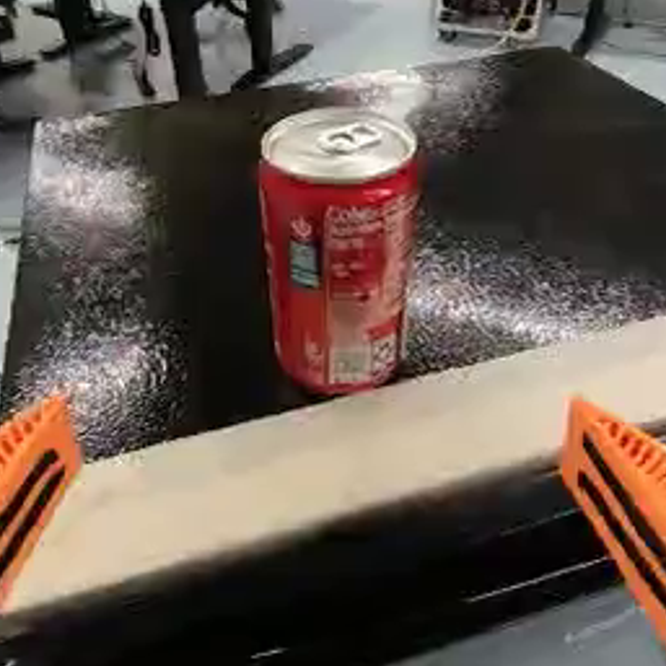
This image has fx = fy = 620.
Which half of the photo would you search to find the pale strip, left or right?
left
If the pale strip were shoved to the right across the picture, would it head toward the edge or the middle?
the middle
